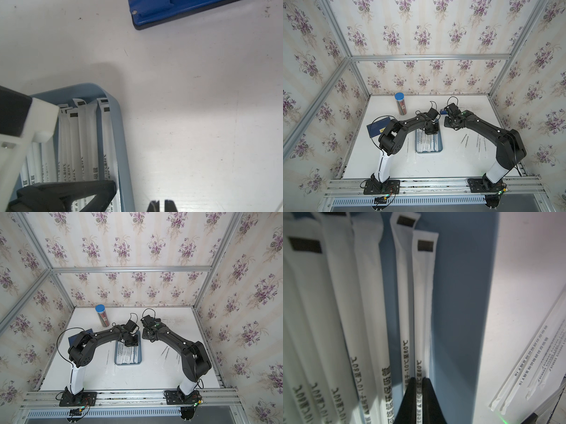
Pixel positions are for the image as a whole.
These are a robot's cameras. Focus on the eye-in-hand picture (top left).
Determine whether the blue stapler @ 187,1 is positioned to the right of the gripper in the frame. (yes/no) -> Yes
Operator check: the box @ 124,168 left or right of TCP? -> left
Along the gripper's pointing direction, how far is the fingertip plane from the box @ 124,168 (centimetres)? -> 8.6
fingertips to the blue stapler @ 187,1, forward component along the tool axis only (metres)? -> 0.154
